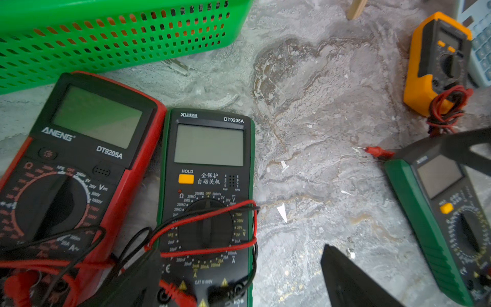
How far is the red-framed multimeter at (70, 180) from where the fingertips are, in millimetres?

138

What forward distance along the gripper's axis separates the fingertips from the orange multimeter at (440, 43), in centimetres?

21.4

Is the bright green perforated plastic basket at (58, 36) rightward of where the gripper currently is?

no

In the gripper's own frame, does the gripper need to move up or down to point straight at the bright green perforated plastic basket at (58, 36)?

up

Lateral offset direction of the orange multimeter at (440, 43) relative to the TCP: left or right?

right

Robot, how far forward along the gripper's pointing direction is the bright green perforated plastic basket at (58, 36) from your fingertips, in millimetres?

82

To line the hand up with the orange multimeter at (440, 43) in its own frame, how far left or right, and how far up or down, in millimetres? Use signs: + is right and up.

274, 112

